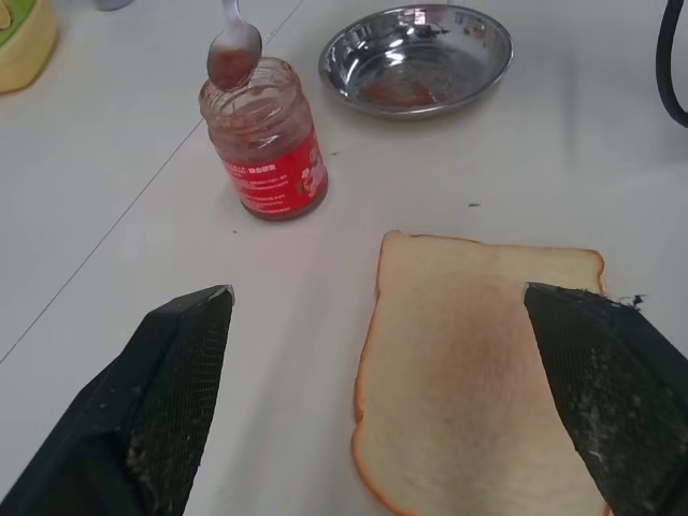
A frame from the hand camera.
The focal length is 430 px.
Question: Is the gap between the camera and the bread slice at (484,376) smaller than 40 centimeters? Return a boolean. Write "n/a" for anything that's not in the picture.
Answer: true

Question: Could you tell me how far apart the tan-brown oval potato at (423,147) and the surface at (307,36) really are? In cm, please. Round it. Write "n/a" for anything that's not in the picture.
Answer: n/a

